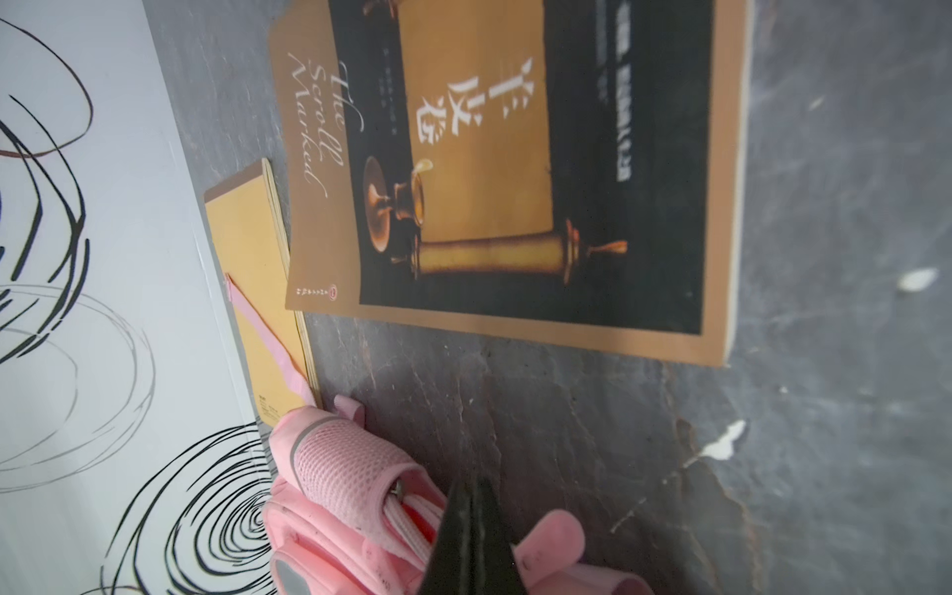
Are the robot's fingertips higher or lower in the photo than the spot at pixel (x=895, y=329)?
Lower.

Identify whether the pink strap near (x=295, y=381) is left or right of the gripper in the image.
Left.

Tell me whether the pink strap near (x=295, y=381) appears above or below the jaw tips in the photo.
Above.

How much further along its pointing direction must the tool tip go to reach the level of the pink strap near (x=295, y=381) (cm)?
17.8 cm.

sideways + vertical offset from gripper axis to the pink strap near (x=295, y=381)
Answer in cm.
Left: 15.6 cm; down: 10.5 cm.

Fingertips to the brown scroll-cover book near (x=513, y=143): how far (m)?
0.098 m.

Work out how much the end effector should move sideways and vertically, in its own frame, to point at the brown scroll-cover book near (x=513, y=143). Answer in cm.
Right: 1.4 cm; up: 8.3 cm.

